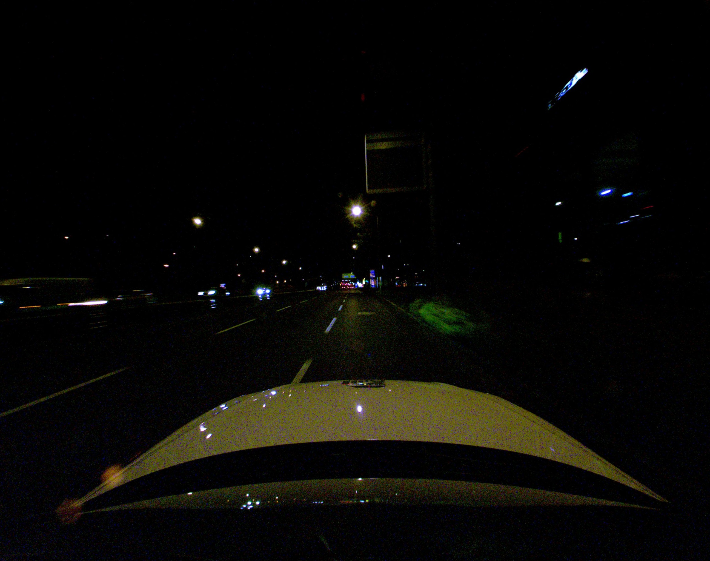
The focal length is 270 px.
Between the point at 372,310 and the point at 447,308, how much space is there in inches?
228

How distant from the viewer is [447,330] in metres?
6.46

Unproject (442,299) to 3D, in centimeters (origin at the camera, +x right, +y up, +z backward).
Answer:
(315, -79, -1014)

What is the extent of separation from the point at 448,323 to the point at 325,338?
10.5 feet

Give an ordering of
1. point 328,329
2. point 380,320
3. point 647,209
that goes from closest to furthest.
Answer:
1. point 328,329
2. point 380,320
3. point 647,209

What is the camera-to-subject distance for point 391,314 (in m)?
11.9

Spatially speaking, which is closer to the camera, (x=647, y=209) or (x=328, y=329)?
(x=328, y=329)

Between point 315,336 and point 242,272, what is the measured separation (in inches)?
3080

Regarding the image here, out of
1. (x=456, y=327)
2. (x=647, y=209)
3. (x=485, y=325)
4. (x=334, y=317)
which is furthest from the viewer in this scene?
(x=647, y=209)

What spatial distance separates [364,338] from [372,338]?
0.22 metres

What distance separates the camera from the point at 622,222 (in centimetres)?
1339

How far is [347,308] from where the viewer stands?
14606mm

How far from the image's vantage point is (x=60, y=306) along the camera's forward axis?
19.7m

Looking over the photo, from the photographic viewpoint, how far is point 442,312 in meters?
8.45

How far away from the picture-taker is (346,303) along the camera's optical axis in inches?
715

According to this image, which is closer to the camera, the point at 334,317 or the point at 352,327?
the point at 352,327

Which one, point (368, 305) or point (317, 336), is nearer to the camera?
point (317, 336)

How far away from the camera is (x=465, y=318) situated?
7.20 metres

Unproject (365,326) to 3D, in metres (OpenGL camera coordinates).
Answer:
(0.18, -1.56, -8.75)

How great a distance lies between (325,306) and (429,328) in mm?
9185

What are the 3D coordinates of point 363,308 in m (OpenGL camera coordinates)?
(0.22, -1.59, -14.67)

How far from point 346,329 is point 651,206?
15.0 meters

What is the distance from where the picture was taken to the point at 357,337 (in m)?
7.19
